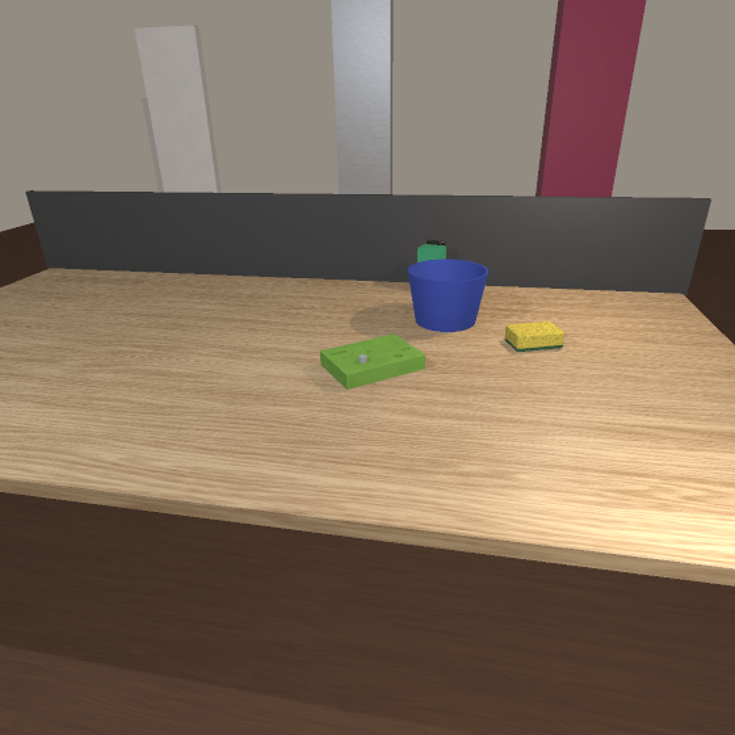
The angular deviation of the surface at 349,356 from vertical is 89 degrees.
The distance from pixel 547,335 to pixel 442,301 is 23.3 centimetres.
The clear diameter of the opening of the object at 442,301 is 17.3 centimetres.
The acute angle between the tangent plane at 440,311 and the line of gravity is 10 degrees.
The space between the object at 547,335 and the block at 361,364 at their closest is 21.0 centimetres.
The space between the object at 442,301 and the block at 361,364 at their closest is 12.0 centimetres.
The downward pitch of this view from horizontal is 26 degrees.
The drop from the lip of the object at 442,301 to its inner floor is 12.2 centimetres.
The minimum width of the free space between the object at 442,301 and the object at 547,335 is 8.8 centimetres.
